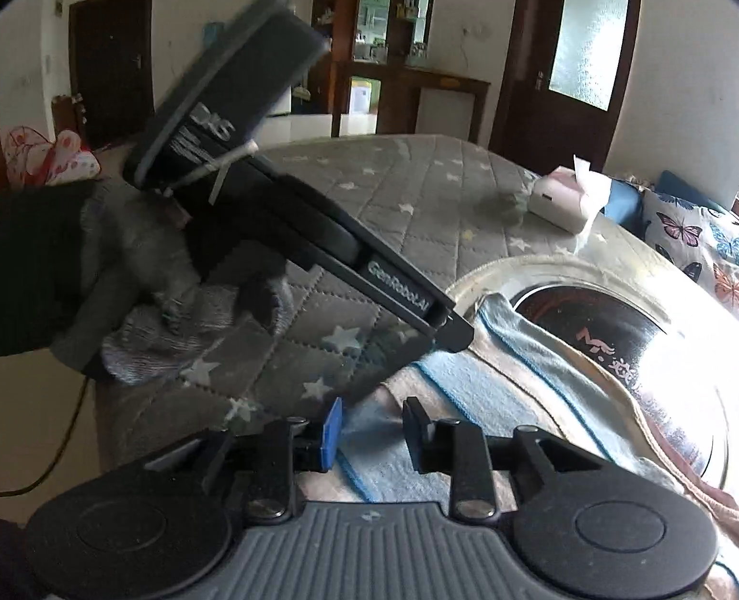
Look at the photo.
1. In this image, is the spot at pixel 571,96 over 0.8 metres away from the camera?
yes
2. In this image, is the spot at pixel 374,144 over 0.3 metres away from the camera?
yes
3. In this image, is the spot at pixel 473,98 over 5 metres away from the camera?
no
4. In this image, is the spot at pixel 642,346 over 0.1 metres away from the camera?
yes
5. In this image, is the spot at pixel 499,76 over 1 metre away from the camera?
yes
